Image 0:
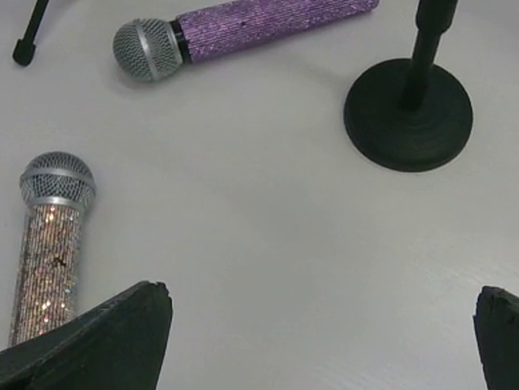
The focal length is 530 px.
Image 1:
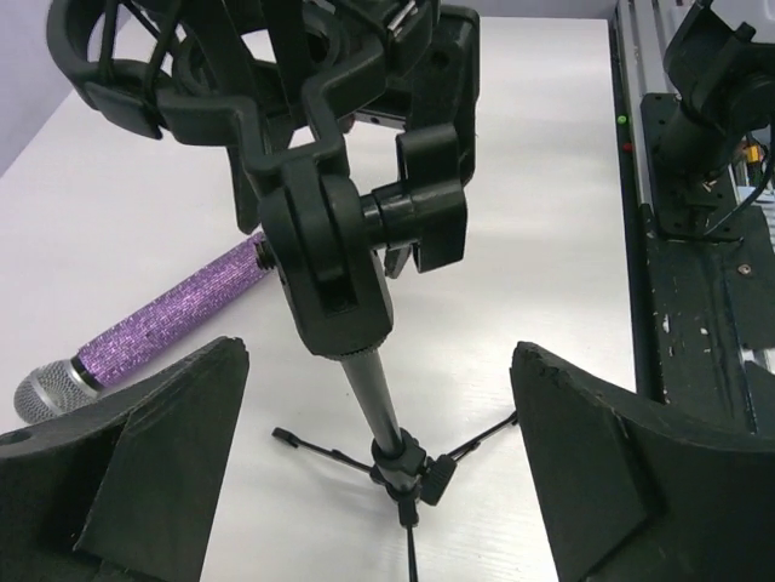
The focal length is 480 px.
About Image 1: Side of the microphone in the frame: left.
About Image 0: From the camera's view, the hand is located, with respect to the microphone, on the right.
